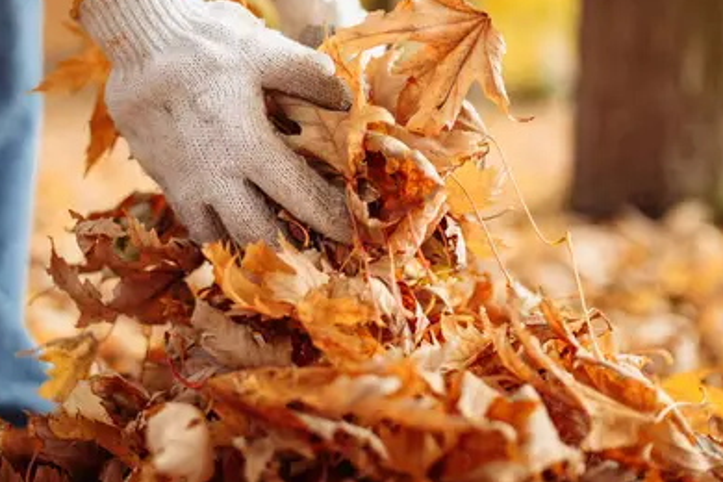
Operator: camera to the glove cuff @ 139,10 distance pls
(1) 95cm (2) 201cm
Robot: 1
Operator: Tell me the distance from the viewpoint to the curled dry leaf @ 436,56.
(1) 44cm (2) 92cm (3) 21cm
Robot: 2
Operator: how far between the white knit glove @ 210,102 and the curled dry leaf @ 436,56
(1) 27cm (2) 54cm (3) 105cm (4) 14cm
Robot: 4
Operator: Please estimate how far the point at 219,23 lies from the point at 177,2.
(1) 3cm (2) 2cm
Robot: 1
